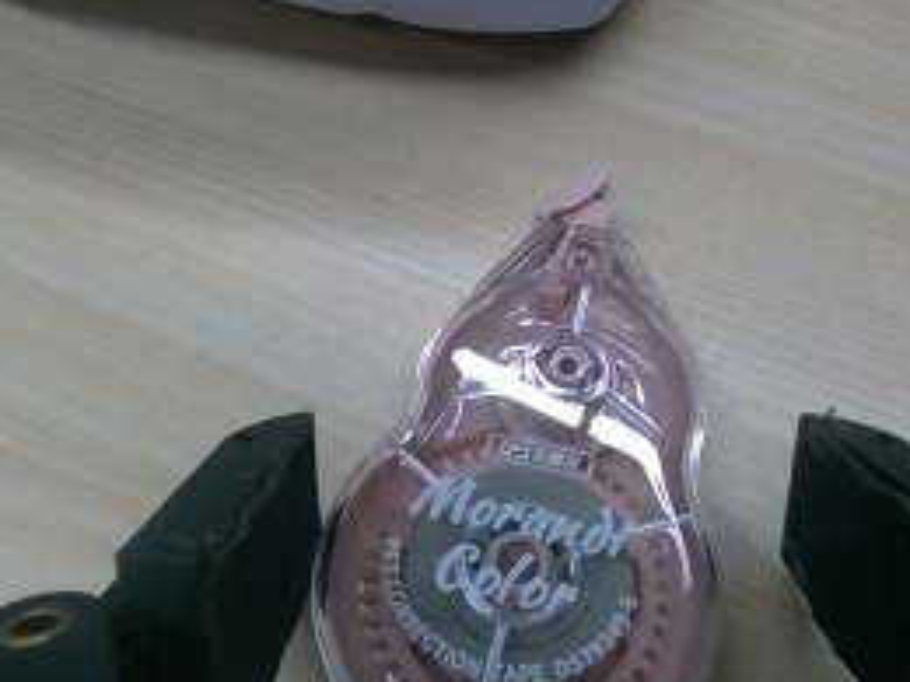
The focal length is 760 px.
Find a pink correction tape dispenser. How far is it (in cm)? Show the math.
Pixel: (530, 554)
Opposite edges: (408, 417), (718, 601)
Apparent span = √((718 − 408)² + (601 − 417)²) = 360 px
Physical span ≈ 4.1 cm
Distance from the camera = focal length × physical span ÷ apparent span = 760 × 4.1 ÷ 360 = 8.7 cm
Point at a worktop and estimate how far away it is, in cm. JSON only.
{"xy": [8, 257], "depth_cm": 13.5}
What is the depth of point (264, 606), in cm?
7.4
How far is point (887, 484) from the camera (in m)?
0.075
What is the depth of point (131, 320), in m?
0.129
